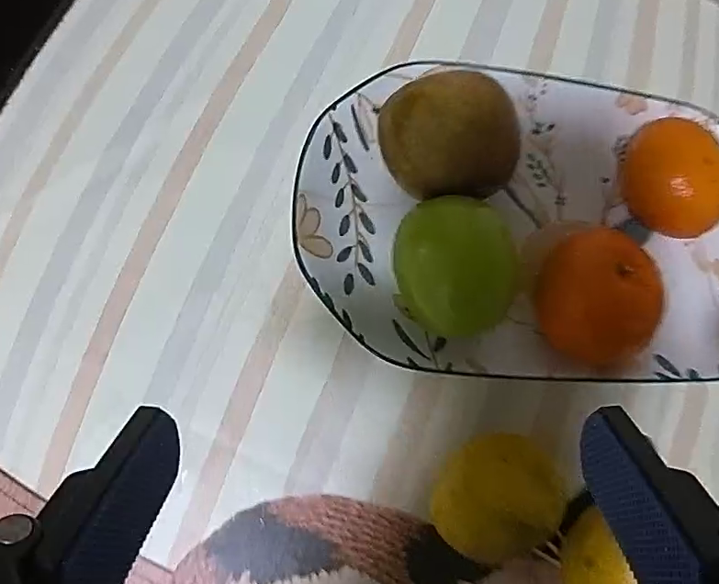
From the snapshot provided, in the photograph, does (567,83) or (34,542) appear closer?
(34,542)

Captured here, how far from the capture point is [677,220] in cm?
24.5

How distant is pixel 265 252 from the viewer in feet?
0.925

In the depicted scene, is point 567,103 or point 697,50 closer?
point 567,103

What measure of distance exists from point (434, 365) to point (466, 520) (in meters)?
0.070

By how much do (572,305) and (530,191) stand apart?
81 mm

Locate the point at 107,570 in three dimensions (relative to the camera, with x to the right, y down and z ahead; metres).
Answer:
(-0.042, 0.047, 0.079)

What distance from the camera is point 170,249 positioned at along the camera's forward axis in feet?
0.924

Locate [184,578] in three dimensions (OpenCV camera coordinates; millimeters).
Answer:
(-88, 145, 248)

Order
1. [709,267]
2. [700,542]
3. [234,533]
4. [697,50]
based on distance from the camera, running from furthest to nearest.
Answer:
1. [697,50]
2. [709,267]
3. [234,533]
4. [700,542]

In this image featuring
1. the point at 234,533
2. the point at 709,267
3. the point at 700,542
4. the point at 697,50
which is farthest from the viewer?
the point at 697,50

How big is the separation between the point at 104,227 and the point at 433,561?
0.242 m

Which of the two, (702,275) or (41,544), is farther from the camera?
(702,275)

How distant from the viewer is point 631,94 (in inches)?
10.75

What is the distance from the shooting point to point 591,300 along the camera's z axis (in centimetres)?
22.2

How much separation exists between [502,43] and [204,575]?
1.112 feet

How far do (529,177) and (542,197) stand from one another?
0.042 ft

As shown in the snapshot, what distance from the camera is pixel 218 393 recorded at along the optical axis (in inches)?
10.54

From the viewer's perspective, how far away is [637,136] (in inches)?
10.01

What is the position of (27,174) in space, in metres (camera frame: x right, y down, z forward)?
(-0.199, -0.067, 0.289)

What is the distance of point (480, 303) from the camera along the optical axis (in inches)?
8.86

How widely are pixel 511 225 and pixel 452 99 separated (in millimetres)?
82

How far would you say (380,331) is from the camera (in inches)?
9.92
